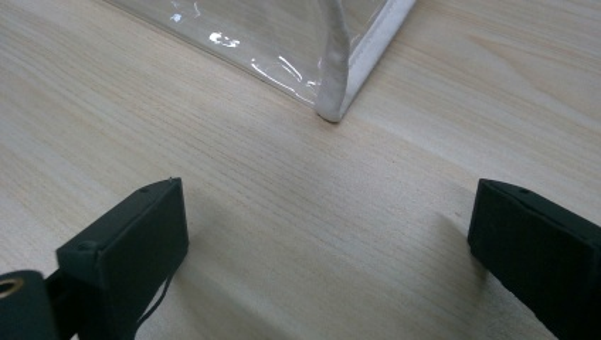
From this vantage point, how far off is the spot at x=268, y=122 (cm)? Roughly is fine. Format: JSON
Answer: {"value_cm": 12}
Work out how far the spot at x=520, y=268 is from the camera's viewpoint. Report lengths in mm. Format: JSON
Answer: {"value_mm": 69}
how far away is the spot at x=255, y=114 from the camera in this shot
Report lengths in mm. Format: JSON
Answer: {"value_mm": 122}
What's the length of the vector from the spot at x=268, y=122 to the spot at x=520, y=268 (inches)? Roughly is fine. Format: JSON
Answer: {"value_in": 4}
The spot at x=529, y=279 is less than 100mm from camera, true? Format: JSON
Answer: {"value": true}
